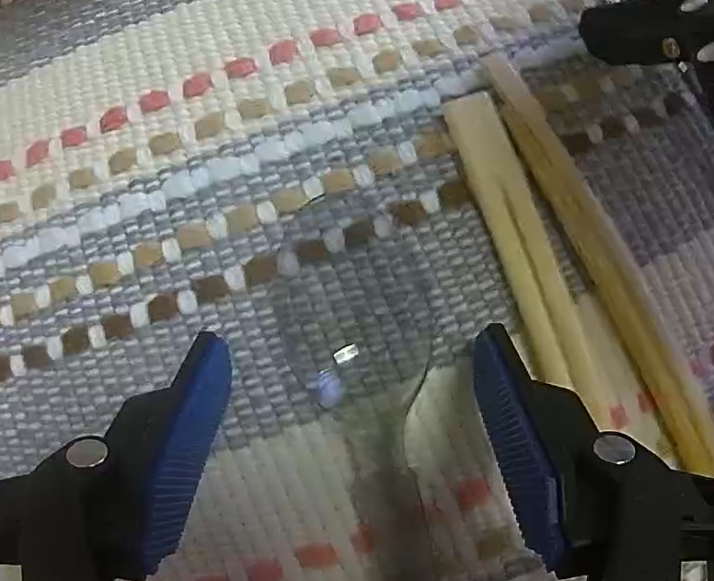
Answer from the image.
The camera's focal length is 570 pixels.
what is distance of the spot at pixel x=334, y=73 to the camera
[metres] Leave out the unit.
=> 0.143
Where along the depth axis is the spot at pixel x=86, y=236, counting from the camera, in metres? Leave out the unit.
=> 0.136
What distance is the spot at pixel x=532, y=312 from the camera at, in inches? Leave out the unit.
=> 5.1
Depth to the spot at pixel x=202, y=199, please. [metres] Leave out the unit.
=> 0.138
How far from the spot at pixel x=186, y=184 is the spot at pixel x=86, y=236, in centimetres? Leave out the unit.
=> 3.1
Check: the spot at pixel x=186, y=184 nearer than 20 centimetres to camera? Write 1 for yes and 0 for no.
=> 1
